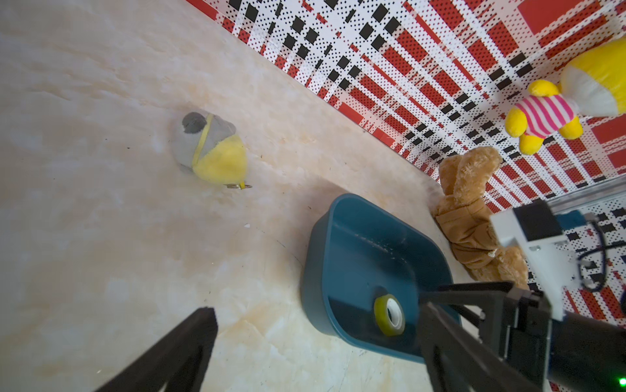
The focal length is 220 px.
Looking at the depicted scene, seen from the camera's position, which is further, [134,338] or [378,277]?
[378,277]

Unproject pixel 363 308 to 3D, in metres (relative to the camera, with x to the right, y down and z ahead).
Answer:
(0.065, 0.150, 0.307)

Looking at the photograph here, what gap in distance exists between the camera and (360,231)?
354 mm

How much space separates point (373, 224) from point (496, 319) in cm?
17.7

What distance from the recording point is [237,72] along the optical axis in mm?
364

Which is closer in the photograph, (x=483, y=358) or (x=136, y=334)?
(x=483, y=358)

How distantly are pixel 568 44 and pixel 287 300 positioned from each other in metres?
0.61

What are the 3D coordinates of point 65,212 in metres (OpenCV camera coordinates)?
(-0.207, 0.015, 0.181)

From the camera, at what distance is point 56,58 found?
22.4 cm

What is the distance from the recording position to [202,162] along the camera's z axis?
0.23 m

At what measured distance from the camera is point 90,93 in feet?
0.75

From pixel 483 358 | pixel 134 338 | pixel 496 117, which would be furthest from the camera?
pixel 496 117

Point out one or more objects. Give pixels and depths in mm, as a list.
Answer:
- box [341, 237]: 337 mm
- roll [390, 314]: 322 mm

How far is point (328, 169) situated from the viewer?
1.289 feet

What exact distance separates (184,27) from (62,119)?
223mm

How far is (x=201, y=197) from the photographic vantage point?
248 millimetres

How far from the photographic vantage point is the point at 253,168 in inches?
11.94

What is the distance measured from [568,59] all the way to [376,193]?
41.6 cm
